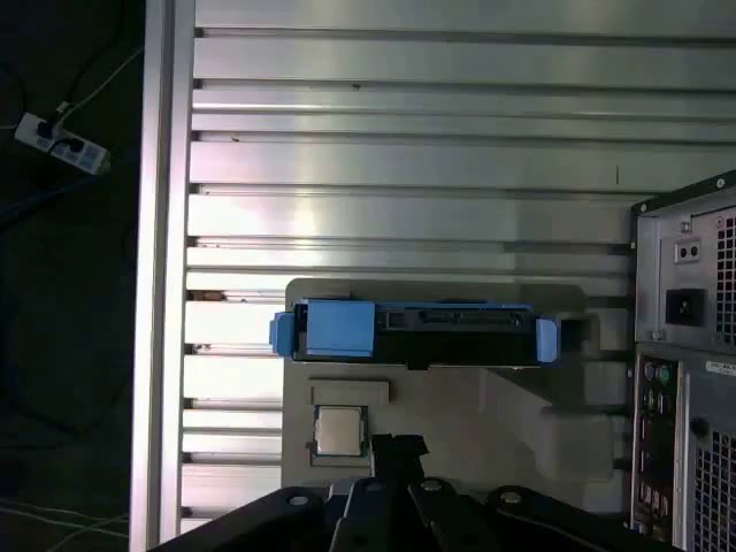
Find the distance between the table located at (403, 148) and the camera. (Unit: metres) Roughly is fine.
0.34

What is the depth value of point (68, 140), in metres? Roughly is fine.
1.16

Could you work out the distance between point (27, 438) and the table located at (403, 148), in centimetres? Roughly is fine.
129

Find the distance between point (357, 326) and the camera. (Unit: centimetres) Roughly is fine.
18

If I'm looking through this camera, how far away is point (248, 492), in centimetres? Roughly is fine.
33

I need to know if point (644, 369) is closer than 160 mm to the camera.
nope

